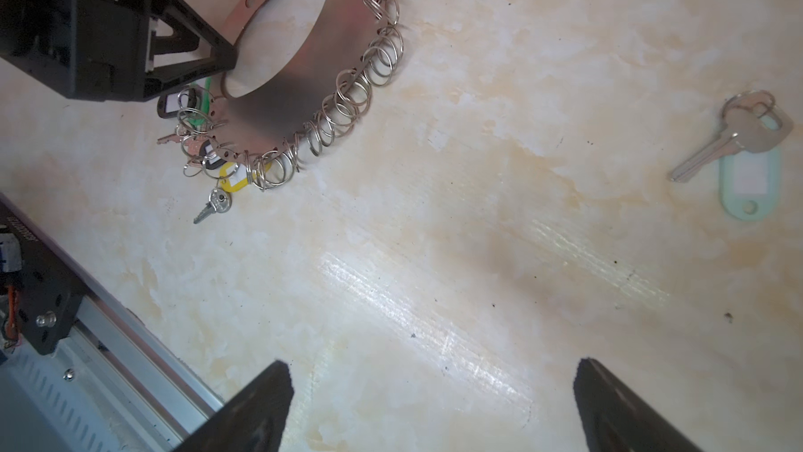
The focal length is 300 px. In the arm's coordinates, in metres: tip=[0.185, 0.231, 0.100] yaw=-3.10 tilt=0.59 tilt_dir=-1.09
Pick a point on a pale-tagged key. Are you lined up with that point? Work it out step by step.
Pale-tagged key: pixel (744, 135)
Where the gripper would land: (469, 303)
Offset right in the image ≈ 0.137 m
Offset up in the image ≈ 0.085 m
Image right, in the arm's axes = (cos(yaw), sin(yaw)) = (cos(-3.10), sin(-3.10)) = (-0.999, -0.042)
Image up, in the arm's axes = (-sin(yaw), cos(yaw)) = (0.042, -0.999)
Move = offset right × image right + offset up × image up = 0.137 × (-0.999, -0.042) + 0.085 × (0.042, -0.999) = (-0.133, -0.091) m
Target = tip + move = (0.185, 0.231) + (-0.133, -0.091) = (0.052, 0.140) m
Distance to move = √((-0.133)² + (-0.091)²) = 0.161 m
Lined up (within 0.02 m)? 0.161 ≥ 0.02, so no
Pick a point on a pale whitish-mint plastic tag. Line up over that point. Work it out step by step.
Pale whitish-mint plastic tag: pixel (750, 172)
Where the gripper would land: (469, 303)
Offset right in the image ≈ 0.140 m
Offset up in the image ≈ 0.068 m
Image right, in the arm's axes = (cos(yaw), sin(yaw)) = (cos(-3.10), sin(-3.10)) = (-0.999, -0.042)
Image up, in the arm's axes = (-sin(yaw), cos(yaw)) = (0.042, -0.999)
Move = offset right × image right + offset up × image up = 0.140 × (-0.999, -0.042) + 0.068 × (0.042, -0.999) = (-0.137, -0.074) m
Target = tip + move = (0.185, 0.231) + (-0.137, -0.074) = (0.048, 0.157) m
Distance to move = √((-0.137)² + (-0.074)²) = 0.156 m
Already lined up (within 0.02 m)? 0.156 ≥ 0.02, so no
